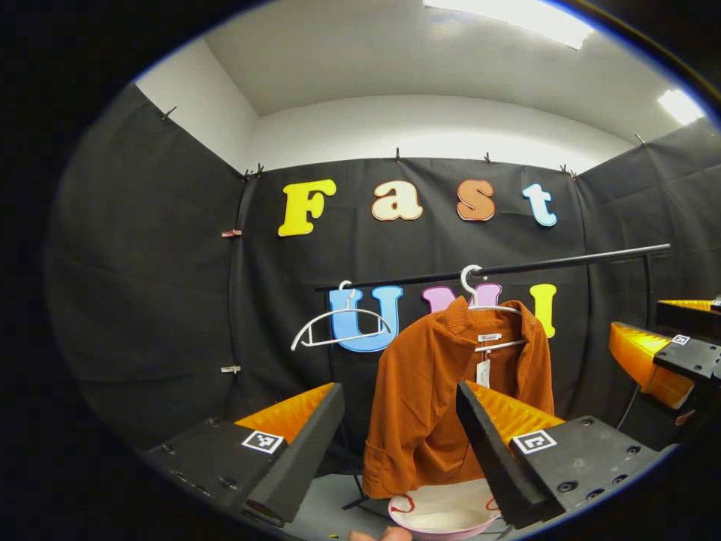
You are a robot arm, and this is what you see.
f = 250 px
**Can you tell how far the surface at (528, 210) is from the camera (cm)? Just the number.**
97

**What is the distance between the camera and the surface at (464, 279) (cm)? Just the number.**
45

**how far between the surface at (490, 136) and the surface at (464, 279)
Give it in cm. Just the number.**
151

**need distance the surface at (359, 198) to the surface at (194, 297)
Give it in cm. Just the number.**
92

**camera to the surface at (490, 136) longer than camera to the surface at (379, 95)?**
No

